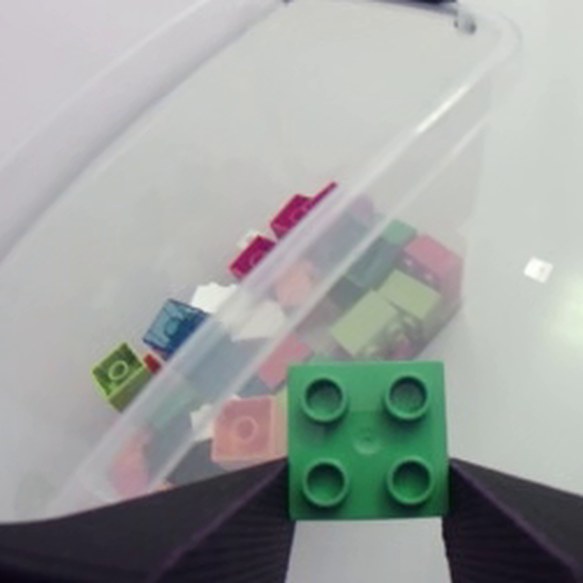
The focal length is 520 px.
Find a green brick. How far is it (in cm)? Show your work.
Location: (366, 415)
Edge pixels: (288, 440), (445, 440)
Apparent size = 445 − 288 = 157 px
Real size ≈ 3.1 cm
Depth = focal length × real size ÷ apparent size = 520 × 3.1 ÷ 157 = 10.3 cm
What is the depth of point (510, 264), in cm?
32.6
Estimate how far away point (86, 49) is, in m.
0.43
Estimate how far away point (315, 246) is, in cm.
13.4
